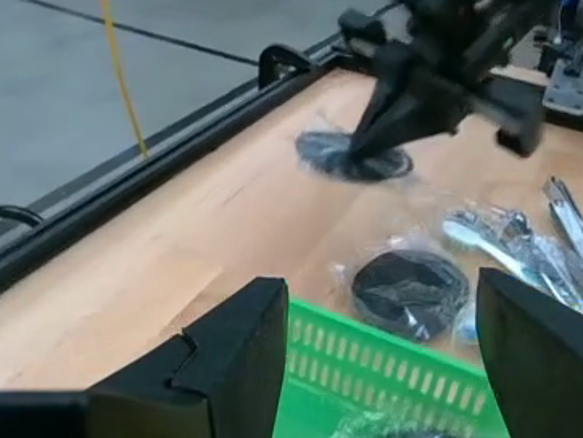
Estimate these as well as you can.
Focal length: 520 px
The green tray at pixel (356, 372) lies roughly 0.20 m from the fingertips.
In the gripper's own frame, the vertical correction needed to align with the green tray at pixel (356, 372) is 0.14 m down.
